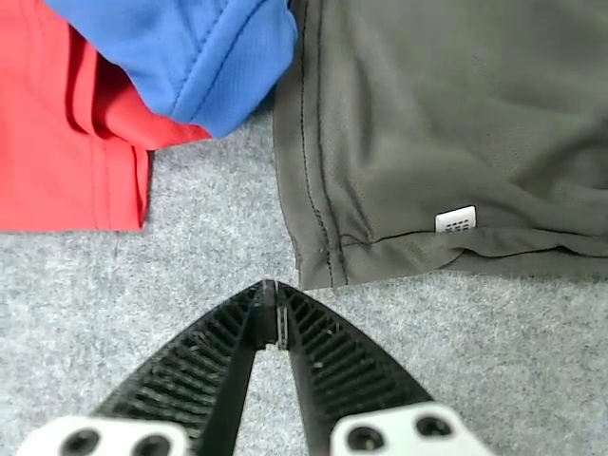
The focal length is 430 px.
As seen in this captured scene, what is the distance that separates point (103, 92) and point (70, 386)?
0.459 feet

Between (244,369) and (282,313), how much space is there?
0.060 ft

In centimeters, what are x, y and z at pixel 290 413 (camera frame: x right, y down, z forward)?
(-0.1, 9.0, 20.6)

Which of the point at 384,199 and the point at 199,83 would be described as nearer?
the point at 199,83

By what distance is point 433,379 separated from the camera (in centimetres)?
20.0

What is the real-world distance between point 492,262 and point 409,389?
0.404 feet

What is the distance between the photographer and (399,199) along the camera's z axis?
0.608 feet

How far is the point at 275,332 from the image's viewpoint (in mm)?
120

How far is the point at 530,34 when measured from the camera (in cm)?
18.0

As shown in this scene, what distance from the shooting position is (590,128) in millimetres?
182

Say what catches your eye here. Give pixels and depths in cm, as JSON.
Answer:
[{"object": "small white label", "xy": [456, 218], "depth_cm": 18.6}]

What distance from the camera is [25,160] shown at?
7.47 inches

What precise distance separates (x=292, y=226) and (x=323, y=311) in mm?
82

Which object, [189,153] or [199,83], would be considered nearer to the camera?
[199,83]

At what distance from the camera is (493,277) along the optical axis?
7.56 inches

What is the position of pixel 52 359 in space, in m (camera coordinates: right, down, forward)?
(-0.116, 0.065, 0.208)

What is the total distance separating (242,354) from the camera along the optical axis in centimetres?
10.4
